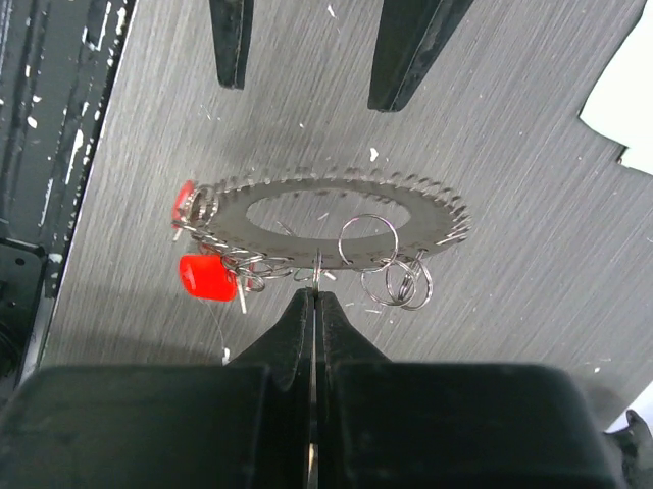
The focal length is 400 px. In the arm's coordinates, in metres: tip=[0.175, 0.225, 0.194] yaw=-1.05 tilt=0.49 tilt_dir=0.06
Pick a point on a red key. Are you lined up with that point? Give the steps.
Red key: at (205, 277)
Spot straight below the gripper: (264, 174)
Error right in the picture ≈ -0.042 m
Error up in the picture ≈ -0.011 m
Picture right, in the arm's axes = (cos(yaw), sin(yaw)) = (cos(-1.05), sin(-1.05)) = (0.498, -0.867)
Picture up, in the arm's axes = (-sin(yaw), cos(yaw)) = (0.867, 0.498)
Move = error right × picture right + error up × picture up = -0.042 × (0.498, -0.867) + (-0.011) × (0.867, 0.498) = (-0.030, 0.031) m
Goal = tip + move = (0.175, 0.225) + (-0.030, 0.031) = (0.145, 0.256) m
Length of the move = √((-0.030)² + 0.031²) = 0.043 m
Lined up (within 0.02 m)? 0.043 ≥ 0.02, so no
